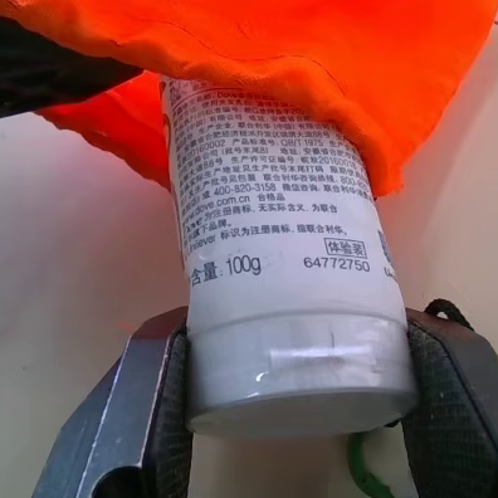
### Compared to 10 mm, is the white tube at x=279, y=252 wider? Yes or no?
Yes.

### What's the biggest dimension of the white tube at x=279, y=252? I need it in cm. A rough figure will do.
About 6 cm.

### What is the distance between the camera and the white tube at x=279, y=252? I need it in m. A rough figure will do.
About 0.08 m.

